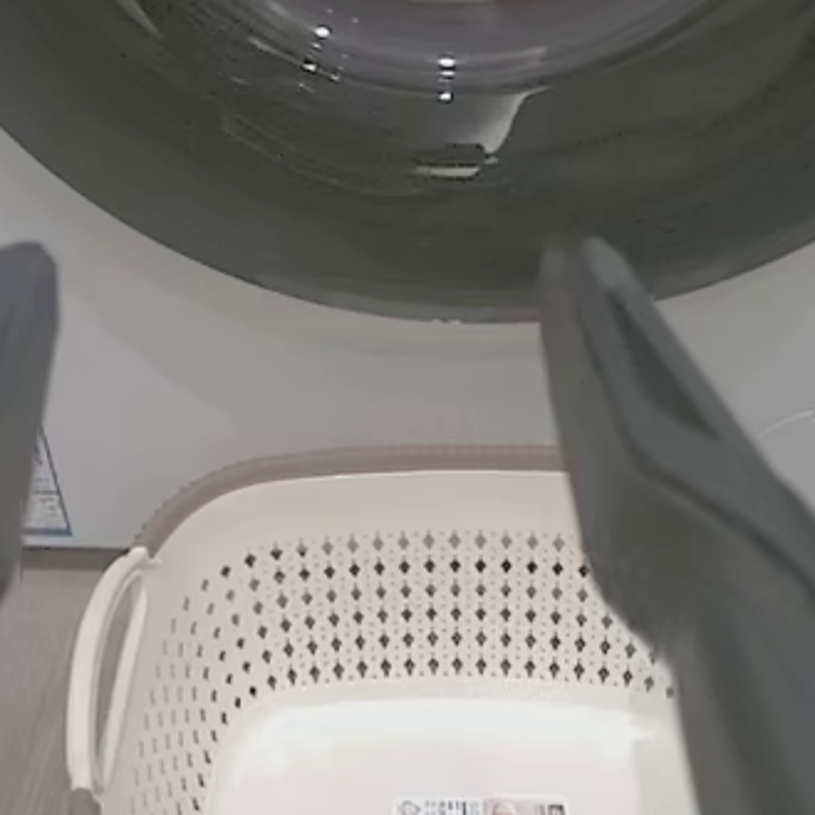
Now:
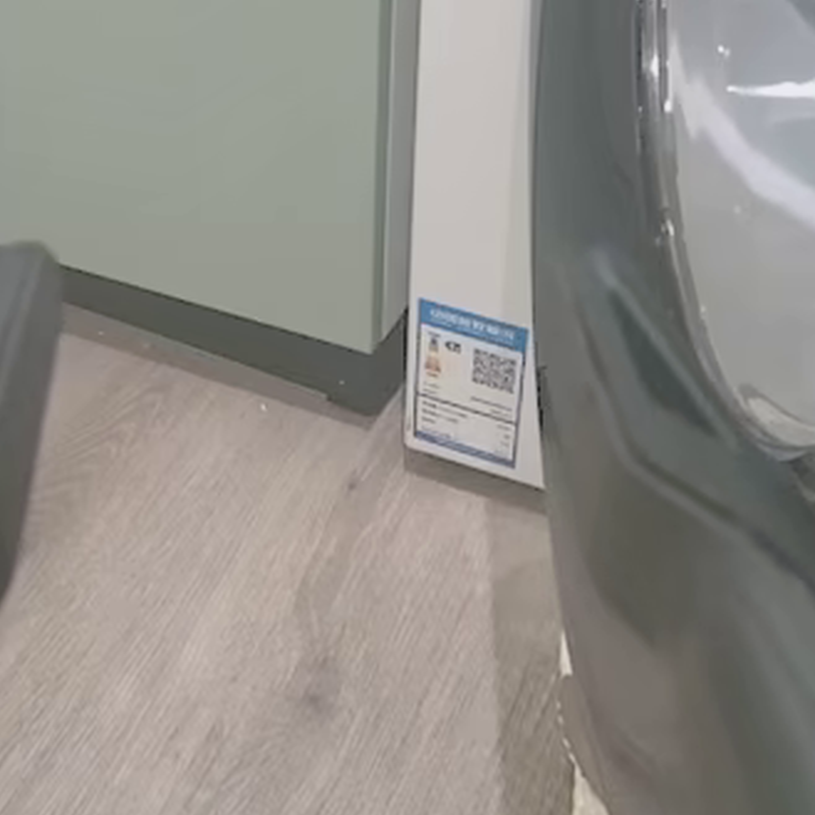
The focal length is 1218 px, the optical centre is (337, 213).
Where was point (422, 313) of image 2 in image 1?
out of view
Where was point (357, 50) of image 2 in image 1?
out of view
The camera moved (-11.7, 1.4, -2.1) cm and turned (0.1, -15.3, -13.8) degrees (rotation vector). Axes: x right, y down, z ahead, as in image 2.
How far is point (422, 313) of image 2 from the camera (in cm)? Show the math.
Same point in image 1: out of view, so can't triangulate
Depth ≈ 74.7 cm
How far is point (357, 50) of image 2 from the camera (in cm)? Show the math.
Same point in image 1: out of view, so can't triangulate
Depth ≈ 68.9 cm
